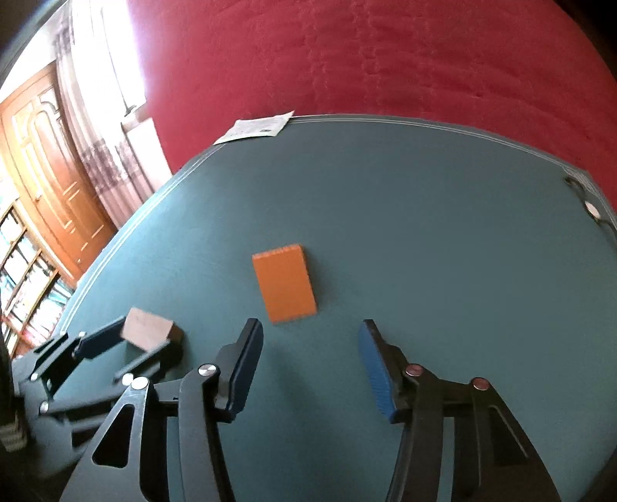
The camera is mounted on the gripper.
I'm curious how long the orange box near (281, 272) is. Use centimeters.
around 4.2cm
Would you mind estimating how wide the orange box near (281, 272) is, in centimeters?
About 3.0cm, judging by the image.
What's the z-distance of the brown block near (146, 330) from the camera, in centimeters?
About 13.4cm.
